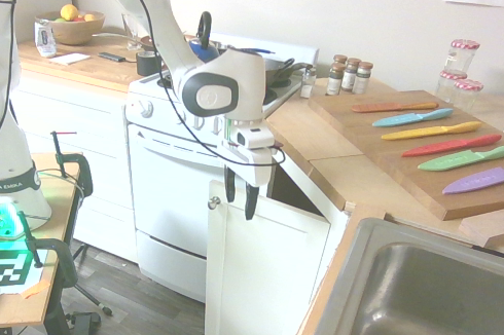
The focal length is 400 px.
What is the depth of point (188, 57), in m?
0.852
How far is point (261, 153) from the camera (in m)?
0.815
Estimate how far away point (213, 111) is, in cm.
78.7
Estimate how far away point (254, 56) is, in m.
0.778
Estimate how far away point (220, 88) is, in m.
0.769
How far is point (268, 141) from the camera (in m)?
0.814
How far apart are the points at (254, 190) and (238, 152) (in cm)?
9.1
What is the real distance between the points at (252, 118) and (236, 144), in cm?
6.8
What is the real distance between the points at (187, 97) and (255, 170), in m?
0.195
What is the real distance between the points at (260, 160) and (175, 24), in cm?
32.2
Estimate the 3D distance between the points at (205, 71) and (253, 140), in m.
0.159
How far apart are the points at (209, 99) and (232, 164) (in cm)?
18.2
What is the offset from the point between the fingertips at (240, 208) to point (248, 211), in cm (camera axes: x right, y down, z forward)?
1.5, 1.0, -4.9
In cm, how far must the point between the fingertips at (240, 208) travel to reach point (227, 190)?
5.5
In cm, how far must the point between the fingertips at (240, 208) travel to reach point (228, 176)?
8.1
